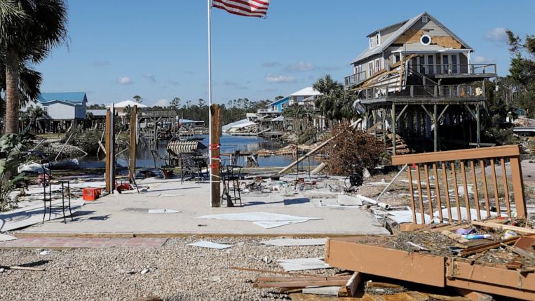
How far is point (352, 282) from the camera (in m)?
5.91
